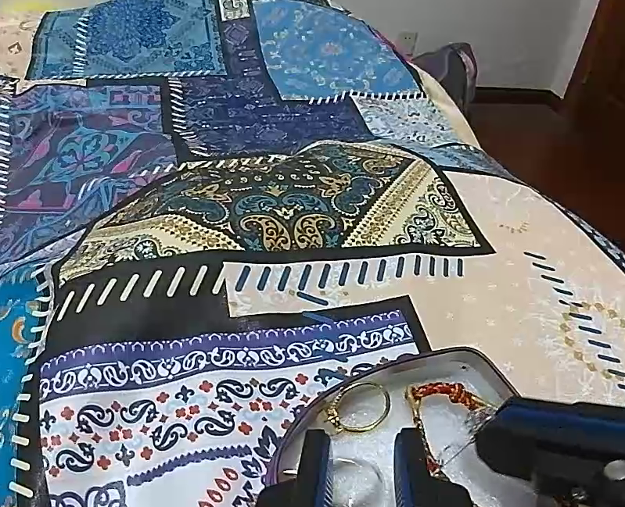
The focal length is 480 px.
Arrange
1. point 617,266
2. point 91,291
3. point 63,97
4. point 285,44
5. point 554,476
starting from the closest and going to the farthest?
1. point 554,476
2. point 91,291
3. point 617,266
4. point 63,97
5. point 285,44

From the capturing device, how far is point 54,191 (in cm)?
35.8

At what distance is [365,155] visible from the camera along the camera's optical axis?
324mm

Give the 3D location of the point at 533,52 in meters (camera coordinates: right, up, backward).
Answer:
(0.924, 0.916, -1.821)

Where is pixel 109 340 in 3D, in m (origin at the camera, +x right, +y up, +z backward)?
(-0.081, -0.032, -0.177)

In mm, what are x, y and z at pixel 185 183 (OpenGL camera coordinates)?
(-74, 42, -274)

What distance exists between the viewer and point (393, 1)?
1469 mm

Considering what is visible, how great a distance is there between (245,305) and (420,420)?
89 millimetres

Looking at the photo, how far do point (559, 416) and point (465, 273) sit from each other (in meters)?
0.142

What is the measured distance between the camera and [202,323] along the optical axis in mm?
196

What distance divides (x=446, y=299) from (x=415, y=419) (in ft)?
0.298

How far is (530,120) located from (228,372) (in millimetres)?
2061

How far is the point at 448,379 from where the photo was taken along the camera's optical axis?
0.560 ft

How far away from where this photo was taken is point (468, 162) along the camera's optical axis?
360 millimetres

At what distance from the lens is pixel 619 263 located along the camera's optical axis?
0.921 ft

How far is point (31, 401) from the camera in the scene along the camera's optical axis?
158mm

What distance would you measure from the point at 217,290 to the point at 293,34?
1.697ft

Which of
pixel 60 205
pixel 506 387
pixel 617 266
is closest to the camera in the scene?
pixel 506 387

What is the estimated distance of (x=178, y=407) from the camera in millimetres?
167

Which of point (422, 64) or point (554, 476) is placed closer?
point (554, 476)

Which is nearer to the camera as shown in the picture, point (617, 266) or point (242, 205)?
point (242, 205)

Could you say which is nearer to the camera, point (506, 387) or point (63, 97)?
point (506, 387)

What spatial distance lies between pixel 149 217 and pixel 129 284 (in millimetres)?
61
